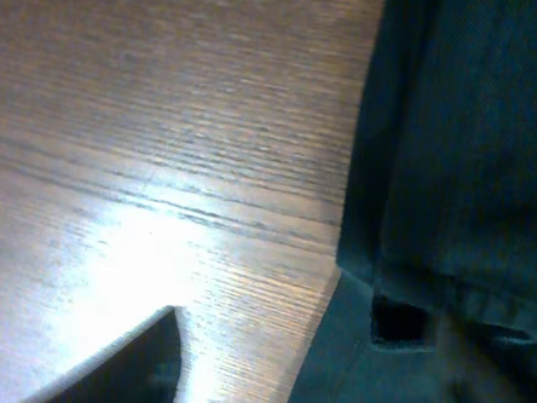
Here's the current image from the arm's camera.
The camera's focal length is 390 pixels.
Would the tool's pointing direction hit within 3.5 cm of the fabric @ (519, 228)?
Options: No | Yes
No
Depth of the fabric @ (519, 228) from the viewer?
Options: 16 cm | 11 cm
11 cm
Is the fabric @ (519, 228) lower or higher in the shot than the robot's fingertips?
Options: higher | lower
higher
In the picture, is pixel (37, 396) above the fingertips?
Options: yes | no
no
